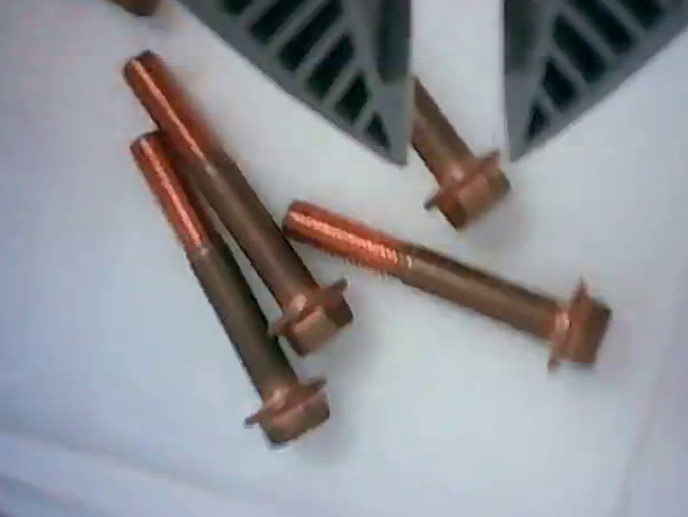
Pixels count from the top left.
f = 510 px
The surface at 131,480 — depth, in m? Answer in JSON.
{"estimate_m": 0.218}
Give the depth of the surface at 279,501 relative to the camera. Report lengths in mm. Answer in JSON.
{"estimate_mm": 221}
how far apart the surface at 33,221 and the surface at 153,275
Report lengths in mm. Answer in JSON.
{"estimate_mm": 60}
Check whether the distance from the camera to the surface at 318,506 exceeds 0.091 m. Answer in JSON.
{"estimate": true}
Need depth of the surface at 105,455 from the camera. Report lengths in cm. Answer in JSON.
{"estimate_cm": 21.9}
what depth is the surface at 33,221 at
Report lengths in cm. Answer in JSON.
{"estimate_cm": 23.3}
